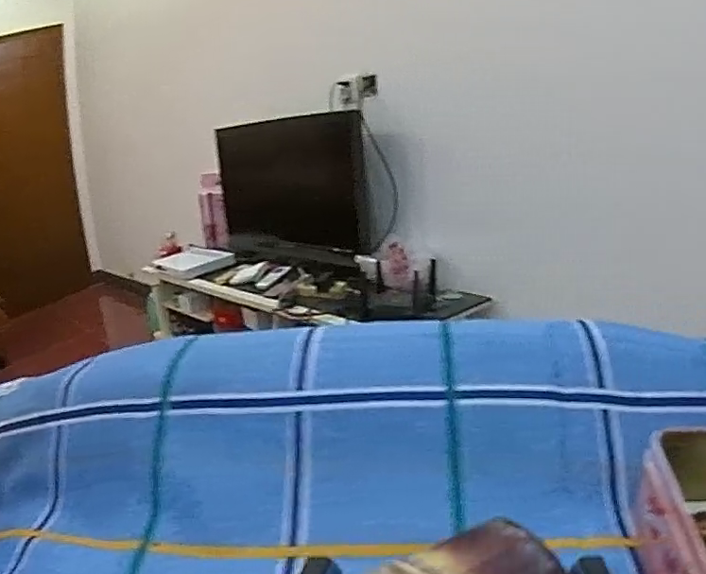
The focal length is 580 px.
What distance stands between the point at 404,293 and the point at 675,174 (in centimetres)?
75.7

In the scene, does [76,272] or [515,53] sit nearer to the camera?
[515,53]

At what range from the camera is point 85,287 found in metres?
4.281

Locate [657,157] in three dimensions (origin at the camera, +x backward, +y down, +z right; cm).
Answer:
(-116.8, -32.8, 66.5)

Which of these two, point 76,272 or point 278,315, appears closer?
point 278,315

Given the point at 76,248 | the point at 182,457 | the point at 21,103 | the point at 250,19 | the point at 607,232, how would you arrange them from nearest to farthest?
the point at 182,457 < the point at 607,232 < the point at 250,19 < the point at 21,103 < the point at 76,248

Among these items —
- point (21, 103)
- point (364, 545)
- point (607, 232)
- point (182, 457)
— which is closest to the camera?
point (364, 545)

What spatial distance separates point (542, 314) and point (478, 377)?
128.0cm

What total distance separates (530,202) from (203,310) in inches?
52.89

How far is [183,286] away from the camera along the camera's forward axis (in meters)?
2.176

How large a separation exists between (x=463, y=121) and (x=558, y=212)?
1.244 ft

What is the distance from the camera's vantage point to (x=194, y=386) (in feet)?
1.030

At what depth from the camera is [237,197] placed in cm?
220.4

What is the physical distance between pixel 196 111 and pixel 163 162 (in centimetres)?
48.8

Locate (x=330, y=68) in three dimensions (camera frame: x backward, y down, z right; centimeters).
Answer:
(-189.9, -75.7, -10.0)

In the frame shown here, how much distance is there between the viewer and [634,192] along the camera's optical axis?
1.230 m

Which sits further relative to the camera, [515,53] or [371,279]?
[371,279]

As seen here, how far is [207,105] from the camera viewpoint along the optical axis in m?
2.543

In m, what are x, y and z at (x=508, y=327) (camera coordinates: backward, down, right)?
(-0.313, 0.022, 0.086)

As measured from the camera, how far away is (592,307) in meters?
1.378

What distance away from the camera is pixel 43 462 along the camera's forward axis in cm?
31.2

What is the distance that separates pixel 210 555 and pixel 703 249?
124.1 cm

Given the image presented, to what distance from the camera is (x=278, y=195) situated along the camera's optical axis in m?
2.010
